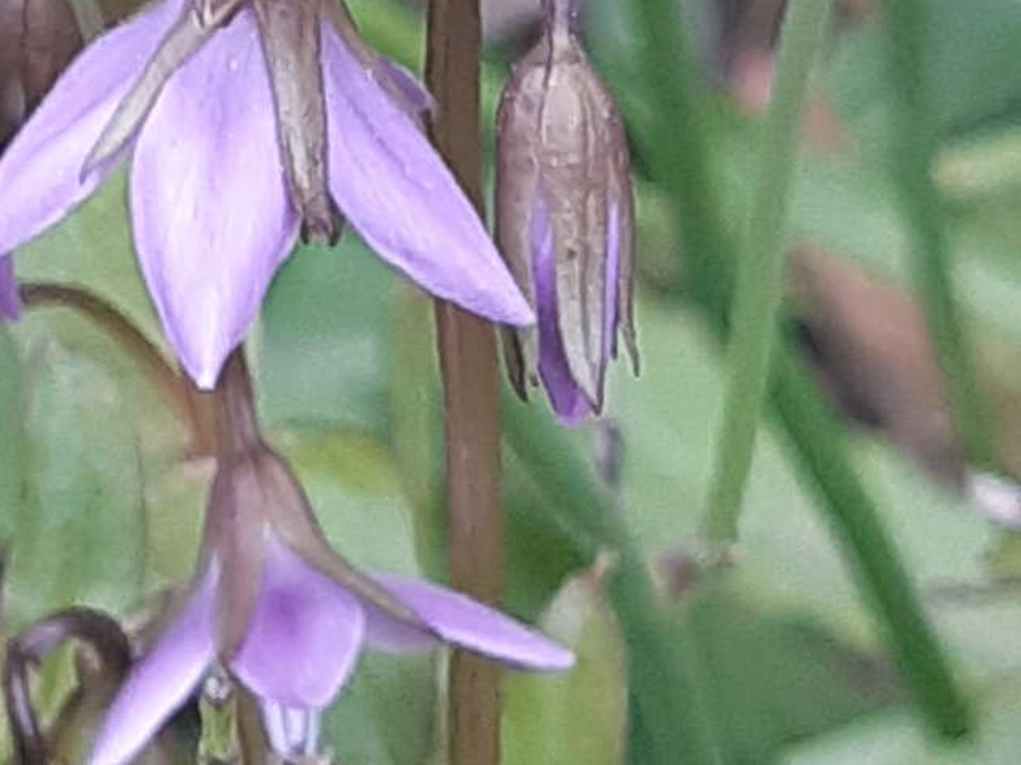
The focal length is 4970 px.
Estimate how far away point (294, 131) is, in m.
0.154
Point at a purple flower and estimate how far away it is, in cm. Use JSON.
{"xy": [240, 163], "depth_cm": 15.6}
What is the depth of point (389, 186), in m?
0.158
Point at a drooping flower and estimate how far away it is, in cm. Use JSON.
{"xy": [564, 179], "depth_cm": 16.2}
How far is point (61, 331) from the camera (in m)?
0.189
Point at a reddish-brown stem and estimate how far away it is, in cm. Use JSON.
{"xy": [465, 562], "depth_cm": 17.6}
